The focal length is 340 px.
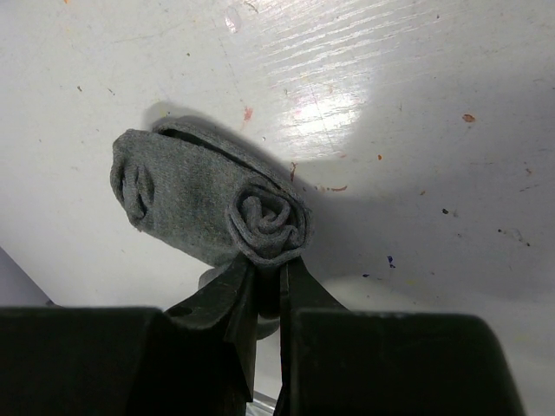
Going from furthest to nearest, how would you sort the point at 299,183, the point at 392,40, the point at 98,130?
the point at 98,130 > the point at 299,183 > the point at 392,40

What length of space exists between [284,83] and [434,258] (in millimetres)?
81

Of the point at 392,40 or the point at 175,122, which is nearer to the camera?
the point at 392,40

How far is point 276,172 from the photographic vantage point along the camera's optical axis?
134 mm

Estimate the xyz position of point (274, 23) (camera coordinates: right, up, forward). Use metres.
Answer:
(-0.003, 0.054, 0.101)

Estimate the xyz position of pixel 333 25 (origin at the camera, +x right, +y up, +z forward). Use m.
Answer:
(0.013, 0.049, 0.093)

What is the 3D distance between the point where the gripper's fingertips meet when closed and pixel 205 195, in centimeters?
3.7

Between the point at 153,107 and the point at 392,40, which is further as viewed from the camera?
the point at 153,107

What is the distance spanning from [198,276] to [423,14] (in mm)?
199

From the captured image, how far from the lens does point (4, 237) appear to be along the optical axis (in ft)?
1.579

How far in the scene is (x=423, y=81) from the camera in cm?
9.0

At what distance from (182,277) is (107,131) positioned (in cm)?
11.3

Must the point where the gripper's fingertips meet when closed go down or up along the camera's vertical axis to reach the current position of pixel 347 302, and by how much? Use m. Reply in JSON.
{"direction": "down", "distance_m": 0.027}

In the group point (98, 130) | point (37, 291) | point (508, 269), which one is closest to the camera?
point (508, 269)

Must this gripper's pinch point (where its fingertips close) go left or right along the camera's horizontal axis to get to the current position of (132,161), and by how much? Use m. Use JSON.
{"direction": "left", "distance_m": 0.065}

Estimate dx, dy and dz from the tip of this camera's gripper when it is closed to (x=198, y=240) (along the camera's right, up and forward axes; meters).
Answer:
(-0.035, 0.002, 0.012)

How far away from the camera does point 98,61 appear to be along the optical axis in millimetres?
152

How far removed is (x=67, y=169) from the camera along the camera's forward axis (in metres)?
0.236

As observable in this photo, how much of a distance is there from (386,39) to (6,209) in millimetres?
457

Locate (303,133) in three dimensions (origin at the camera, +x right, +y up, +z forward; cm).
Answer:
(0.6, 2.5, 11.9)

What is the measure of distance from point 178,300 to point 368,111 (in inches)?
9.17

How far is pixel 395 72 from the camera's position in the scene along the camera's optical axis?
92 millimetres

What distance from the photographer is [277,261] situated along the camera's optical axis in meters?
0.117

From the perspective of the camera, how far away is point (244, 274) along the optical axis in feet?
0.336

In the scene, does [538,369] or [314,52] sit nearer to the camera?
[314,52]

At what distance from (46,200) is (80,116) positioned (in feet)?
0.508

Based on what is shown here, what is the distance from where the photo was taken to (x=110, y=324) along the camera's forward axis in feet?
0.108
